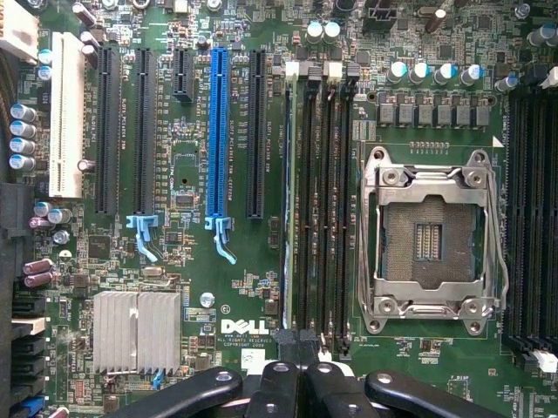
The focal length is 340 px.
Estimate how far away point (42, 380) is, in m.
0.191
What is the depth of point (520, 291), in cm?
18.9
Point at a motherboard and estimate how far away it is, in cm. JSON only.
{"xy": [235, 174], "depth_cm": 19.2}
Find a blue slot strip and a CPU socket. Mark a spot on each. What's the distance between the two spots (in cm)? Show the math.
Blue slot strip: at (218, 222), depth ≈ 18.0 cm
CPU socket: at (429, 244), depth ≈ 18.9 cm
Difference across the image ≈ 11.6 cm
Depth difference = 18.9 − 18.0 = 0.9 cm
Total distance = √(difference across the image² + depth difference²) = √(11.6² + 0.9²) = 11.6 cm
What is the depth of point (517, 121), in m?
0.187
